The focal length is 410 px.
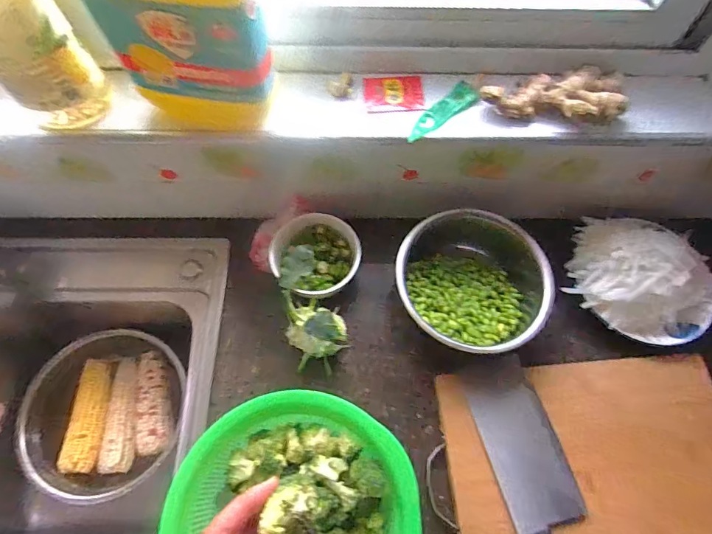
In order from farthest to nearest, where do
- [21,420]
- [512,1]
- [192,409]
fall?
[21,420] > [192,409] > [512,1]

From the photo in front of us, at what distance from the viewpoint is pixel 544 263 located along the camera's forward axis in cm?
50.1

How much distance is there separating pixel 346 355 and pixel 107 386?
39.3cm

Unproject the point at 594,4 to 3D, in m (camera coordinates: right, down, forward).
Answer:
(0.263, -0.289, 0.451)

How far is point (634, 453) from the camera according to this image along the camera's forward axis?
470mm

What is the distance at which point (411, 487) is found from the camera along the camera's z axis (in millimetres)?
390

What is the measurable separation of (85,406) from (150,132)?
427 millimetres

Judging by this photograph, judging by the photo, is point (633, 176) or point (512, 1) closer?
point (512, 1)

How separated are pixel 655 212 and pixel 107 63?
0.708 metres

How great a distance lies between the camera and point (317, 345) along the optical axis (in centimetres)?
47.9

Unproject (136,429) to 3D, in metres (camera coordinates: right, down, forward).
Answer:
(-0.325, 0.241, 0.608)

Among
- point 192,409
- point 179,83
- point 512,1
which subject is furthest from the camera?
point 192,409

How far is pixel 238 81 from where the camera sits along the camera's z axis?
39.4 cm

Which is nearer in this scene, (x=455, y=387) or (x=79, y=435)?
(x=455, y=387)

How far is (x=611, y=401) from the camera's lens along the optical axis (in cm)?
49.3

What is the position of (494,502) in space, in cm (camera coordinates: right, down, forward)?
(15.1, 25.8, 44.8)

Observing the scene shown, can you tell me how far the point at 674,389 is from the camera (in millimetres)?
488

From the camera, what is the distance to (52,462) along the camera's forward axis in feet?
1.897

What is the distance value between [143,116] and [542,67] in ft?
1.563

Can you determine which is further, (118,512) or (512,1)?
(118,512)

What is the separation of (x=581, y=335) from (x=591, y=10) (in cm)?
38.8

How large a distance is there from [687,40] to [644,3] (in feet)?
0.230

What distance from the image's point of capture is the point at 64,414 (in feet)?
1.972
